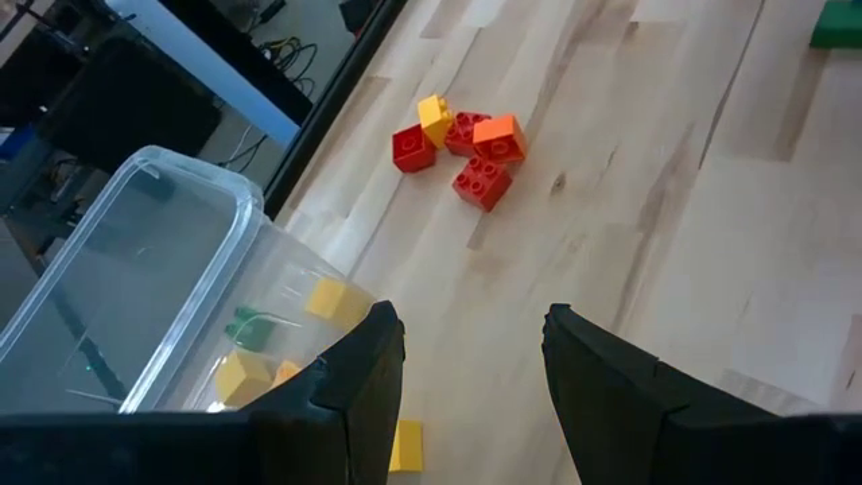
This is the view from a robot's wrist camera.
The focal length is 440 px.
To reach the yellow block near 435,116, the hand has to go left.
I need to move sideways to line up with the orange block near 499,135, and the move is four centimetres right.
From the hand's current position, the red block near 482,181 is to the right.
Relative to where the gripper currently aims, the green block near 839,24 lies twenty-three centimetres right and nine centimetres up.
